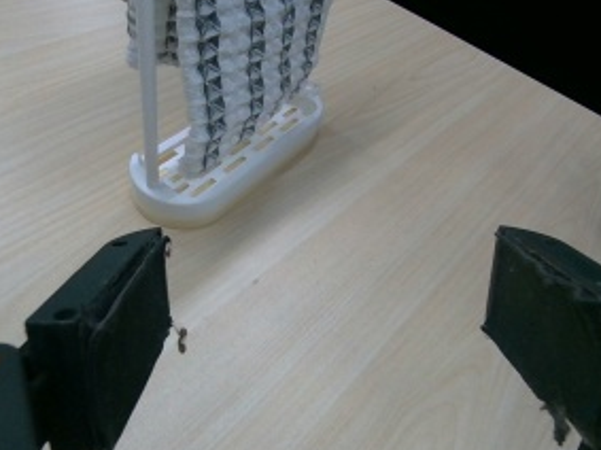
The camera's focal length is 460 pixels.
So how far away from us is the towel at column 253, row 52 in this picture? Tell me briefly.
Its depth is about 23.5 cm.
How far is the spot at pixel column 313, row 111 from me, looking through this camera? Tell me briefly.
Depth: 34.9 cm.
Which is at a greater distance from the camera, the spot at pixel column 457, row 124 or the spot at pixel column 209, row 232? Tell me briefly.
Farther: the spot at pixel column 457, row 124
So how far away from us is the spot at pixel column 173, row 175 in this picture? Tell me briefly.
Somewhere near 29.5 cm.
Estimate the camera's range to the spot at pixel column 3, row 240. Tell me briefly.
The depth is 26.1 cm.
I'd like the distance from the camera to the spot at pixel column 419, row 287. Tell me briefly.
Roughly 29.5 cm from the viewpoint.
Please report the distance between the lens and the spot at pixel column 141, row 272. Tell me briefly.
It's about 8.0 cm away.
